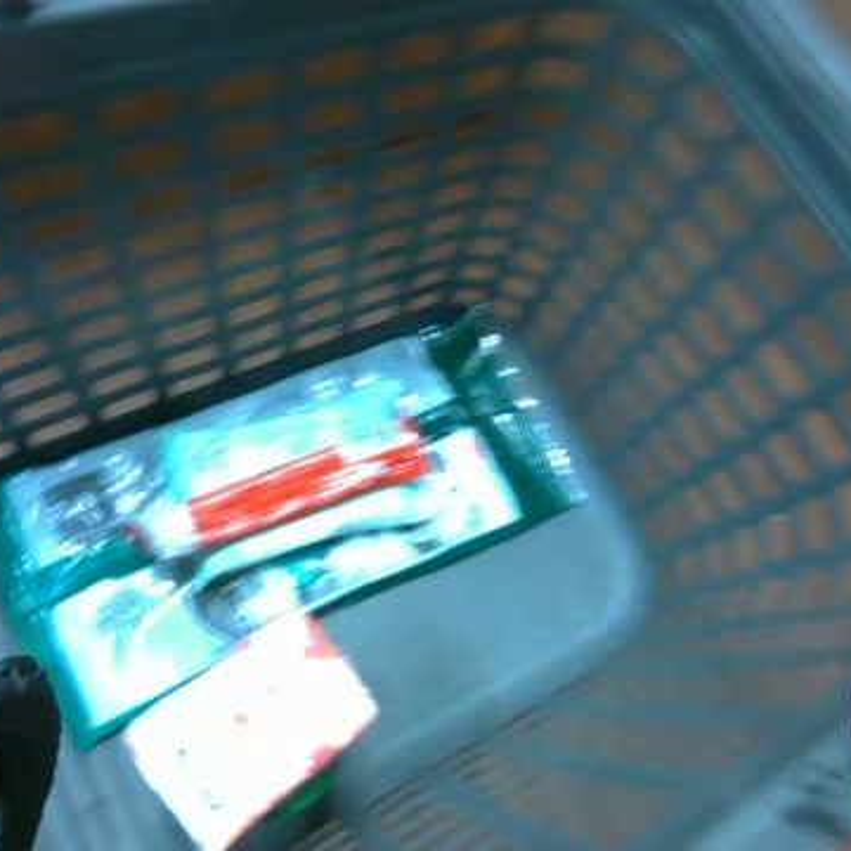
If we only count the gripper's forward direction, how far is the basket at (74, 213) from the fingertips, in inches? 8.5 in
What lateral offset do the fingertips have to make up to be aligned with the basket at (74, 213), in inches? left 5.5 in
